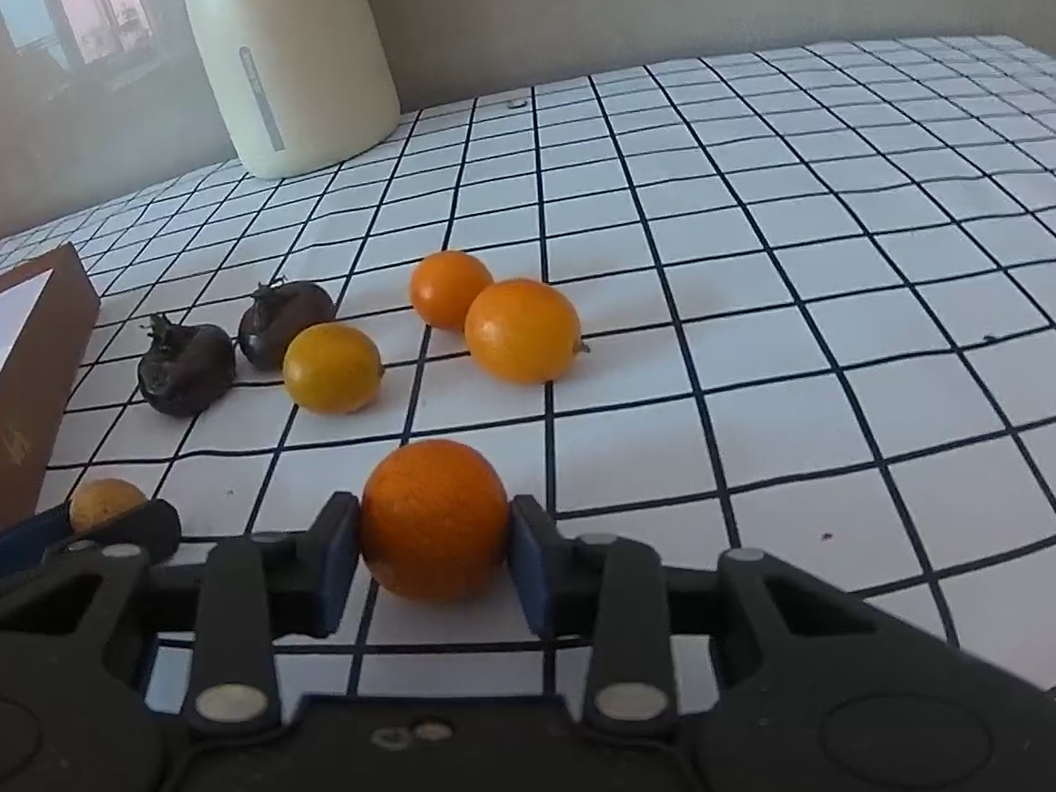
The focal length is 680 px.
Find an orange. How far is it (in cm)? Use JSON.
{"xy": [433, 518], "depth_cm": 12.9}
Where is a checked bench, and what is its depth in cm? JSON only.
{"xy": [859, 296], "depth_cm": 20.8}
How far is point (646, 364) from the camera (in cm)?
21.5
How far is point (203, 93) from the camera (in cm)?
56.1
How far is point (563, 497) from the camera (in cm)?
17.9
